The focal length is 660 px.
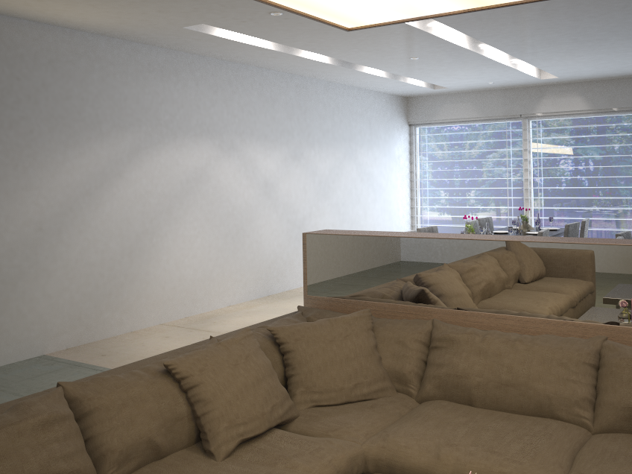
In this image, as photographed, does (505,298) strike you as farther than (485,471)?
Yes

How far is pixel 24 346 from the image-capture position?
16.4 ft

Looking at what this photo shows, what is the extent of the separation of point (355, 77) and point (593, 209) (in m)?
3.76

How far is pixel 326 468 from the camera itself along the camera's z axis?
2178 millimetres

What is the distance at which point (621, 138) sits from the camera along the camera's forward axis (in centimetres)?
854

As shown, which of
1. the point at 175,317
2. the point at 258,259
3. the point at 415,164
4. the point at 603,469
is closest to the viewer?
the point at 603,469

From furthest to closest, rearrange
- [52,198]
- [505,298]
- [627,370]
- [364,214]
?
[364,214], [52,198], [505,298], [627,370]

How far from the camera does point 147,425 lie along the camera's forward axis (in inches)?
85.3

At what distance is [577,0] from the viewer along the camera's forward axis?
443cm

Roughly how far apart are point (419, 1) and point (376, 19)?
0.94 feet

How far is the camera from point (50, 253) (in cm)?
511

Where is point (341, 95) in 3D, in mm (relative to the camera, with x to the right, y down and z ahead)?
(335, -1853, 8473)

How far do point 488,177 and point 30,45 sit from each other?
6.69m

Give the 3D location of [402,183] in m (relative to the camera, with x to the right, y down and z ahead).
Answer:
(1.33, -0.81, 10.00)

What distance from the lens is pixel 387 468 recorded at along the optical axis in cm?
228

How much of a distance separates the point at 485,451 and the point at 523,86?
7.65 metres

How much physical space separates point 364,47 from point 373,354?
396cm

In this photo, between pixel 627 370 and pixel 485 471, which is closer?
pixel 485 471

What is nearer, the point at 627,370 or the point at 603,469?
the point at 603,469

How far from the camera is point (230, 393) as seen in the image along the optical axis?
2321 mm

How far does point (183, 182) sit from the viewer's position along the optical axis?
6.22 m

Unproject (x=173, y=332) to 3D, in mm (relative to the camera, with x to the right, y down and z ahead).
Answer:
(-1205, 801, 5726)

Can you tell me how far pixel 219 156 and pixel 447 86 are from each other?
3.81m
